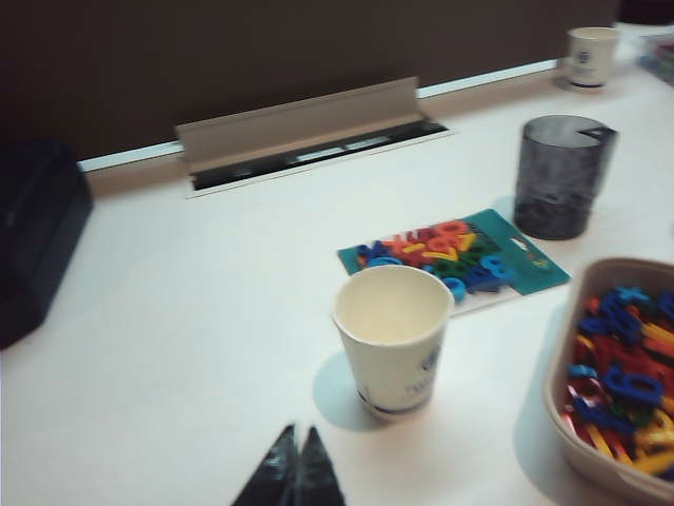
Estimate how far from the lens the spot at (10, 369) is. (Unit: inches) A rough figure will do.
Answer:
16 in
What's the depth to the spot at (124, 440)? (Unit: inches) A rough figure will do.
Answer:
13 in
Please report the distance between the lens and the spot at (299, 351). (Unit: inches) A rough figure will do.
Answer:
15 in
